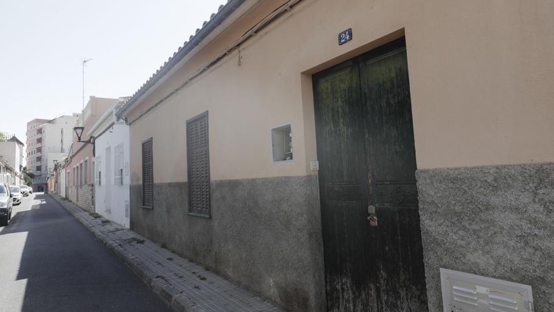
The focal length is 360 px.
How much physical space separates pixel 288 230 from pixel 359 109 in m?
1.64

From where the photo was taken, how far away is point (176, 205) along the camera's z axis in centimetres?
775

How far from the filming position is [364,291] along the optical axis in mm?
3614

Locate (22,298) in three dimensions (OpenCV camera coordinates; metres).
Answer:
(-3.73, 2.08, 5.27)

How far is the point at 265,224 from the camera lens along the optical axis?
15.4 feet

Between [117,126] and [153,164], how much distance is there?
5.14 m

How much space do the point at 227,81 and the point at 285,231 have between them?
260 cm

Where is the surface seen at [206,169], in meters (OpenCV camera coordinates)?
(-1.26, 0.24, 6.45)

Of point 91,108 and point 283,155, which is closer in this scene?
point 283,155

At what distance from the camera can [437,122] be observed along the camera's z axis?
2771 millimetres

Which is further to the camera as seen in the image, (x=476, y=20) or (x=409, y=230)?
(x=409, y=230)

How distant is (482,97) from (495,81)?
0.41 ft

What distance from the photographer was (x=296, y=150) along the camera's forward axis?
414cm

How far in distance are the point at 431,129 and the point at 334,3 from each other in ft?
5.67

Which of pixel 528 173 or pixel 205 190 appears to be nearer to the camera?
pixel 528 173

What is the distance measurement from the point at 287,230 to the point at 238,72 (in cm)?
247

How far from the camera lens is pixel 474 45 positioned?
252 centimetres

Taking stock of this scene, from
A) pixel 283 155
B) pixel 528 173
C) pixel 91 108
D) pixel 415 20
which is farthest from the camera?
pixel 91 108

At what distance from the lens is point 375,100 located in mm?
3449

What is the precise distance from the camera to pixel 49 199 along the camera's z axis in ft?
114

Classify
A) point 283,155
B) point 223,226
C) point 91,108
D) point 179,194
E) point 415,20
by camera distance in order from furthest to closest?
point 91,108 > point 179,194 > point 223,226 > point 283,155 > point 415,20

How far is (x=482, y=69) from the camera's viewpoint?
2.48 m

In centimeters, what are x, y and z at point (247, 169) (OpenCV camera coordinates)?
(-43, 19, 512)
